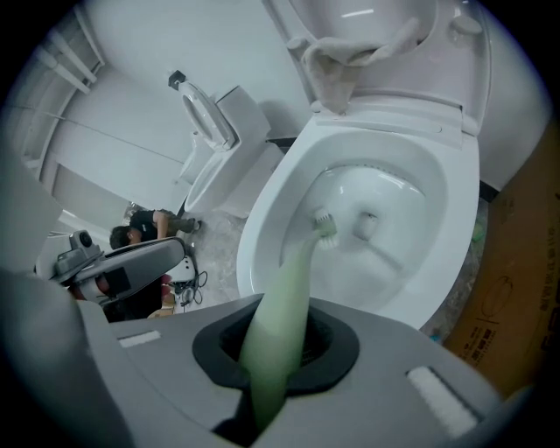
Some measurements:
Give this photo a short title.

Scrubbing inside a toilet

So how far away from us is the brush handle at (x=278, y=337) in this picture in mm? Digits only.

56

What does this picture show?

A green-handled brush held by a gripper reaches into a white toilet, with another toilet and a crouching person in the background.

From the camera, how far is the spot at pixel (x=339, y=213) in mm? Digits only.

384

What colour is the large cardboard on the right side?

Brown

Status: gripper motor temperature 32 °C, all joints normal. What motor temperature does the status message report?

The gripper motor temperature is 32 °C.

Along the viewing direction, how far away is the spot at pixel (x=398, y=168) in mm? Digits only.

214

